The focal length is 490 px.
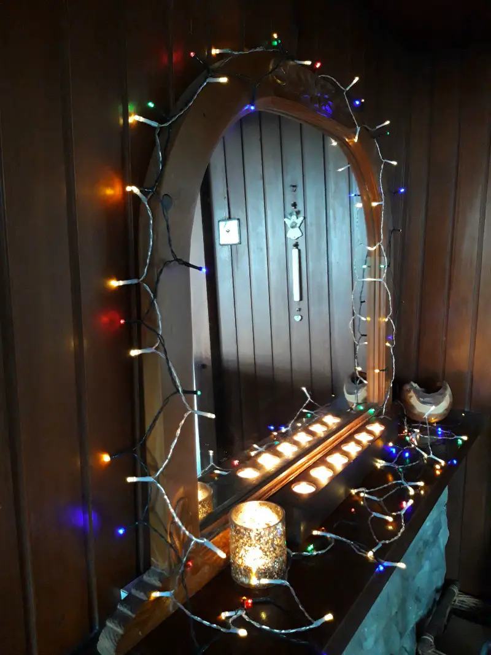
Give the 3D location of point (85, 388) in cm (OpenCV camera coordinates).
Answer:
(-23, 9, 71)

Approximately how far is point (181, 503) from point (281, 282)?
1.13 meters

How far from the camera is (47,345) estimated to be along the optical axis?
2.14 ft

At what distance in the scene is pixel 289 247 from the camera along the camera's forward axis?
1775 millimetres

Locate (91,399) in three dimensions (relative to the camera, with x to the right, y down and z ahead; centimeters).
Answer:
(-23, 11, 72)

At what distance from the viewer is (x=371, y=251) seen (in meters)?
1.48

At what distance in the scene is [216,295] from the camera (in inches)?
78.1

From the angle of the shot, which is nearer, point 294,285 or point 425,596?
point 425,596

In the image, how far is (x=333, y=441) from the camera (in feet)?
4.20

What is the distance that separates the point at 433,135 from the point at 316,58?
2.22ft

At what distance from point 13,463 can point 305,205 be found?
4.43 feet

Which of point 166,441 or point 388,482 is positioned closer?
point 166,441

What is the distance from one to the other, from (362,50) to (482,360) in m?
1.06

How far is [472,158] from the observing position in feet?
5.31

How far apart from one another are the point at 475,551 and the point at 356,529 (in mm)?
1023

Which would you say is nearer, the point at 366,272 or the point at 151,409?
the point at 151,409

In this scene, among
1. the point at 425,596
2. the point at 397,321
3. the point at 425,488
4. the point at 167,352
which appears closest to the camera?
the point at 167,352

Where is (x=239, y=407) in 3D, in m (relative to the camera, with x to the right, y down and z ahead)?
(-0.03, 0.32, 1.96)

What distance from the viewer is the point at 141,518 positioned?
0.80m

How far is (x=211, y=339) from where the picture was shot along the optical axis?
6.52 ft

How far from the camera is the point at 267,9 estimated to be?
1014 mm

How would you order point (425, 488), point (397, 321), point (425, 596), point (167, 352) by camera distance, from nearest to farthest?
1. point (167, 352)
2. point (425, 488)
3. point (425, 596)
4. point (397, 321)

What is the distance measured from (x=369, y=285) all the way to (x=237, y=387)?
2.34 feet
